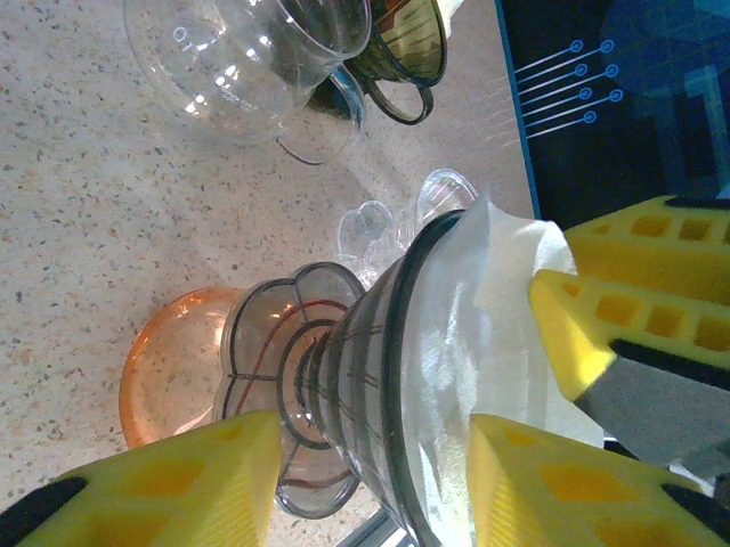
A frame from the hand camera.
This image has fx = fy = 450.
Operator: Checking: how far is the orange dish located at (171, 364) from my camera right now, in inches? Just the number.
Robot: 8.8
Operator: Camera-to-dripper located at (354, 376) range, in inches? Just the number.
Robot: 4.5
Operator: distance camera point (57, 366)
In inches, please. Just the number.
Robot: 7.3
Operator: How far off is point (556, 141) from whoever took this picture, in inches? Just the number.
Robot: 27.6
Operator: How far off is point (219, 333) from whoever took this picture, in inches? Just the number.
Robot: 9.7
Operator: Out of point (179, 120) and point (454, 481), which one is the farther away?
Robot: point (179, 120)
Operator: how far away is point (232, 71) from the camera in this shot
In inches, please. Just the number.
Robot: 8.7
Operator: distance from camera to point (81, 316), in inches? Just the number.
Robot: 7.7
